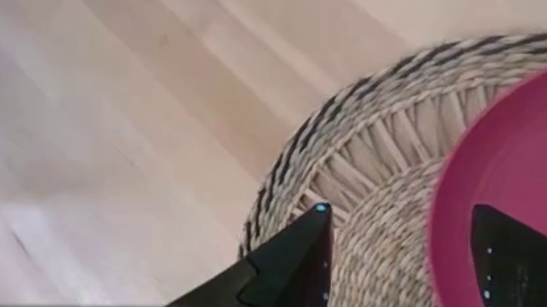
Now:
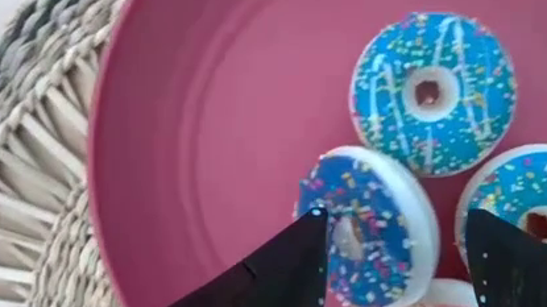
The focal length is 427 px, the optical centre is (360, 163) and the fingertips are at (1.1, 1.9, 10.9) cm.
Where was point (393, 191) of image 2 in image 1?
out of view
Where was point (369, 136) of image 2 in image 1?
out of view
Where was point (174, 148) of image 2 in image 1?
[482, 180]
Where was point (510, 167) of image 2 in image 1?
out of view
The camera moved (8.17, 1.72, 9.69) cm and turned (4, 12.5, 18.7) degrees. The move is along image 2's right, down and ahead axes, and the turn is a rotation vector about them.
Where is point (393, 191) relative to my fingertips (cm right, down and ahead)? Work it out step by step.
In image 1: out of view, so can't triangulate
Depth: about 10.8 cm
Right of the camera = (x - centre x) * depth / focal length = (393 - 360) * 10.8 / 427 = 0.8 cm
Down from the camera = (y - centre y) * depth / focal length = (191 - 163) * 10.8 / 427 = 0.7 cm
From the fingertips = (right, down, depth) - fingertips = (0.8, 0.7, 10.8) - (1.1, 1.9, 10.9) = (-0.3, -1.2, -0.1) cm
Between the fingers? maybe
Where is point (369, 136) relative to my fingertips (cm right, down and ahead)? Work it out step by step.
In image 1: out of view, so can't triangulate
Depth: about 12.4 cm
Right of the camera = (x - centre x) * depth / focal length = (369 - 360) * 12.4 / 427 = 0.3 cm
Down from the camera = (y - centre y) * depth / focal length = (136 - 163) * 12.4 / 427 = -0.8 cm
From the fingertips = (right, down, depth) - fingertips = (0.3, -0.8, 12.4) - (1.1, 1.9, 10.9) = (-0.8, -2.7, 1.5) cm
Between the fingers? no
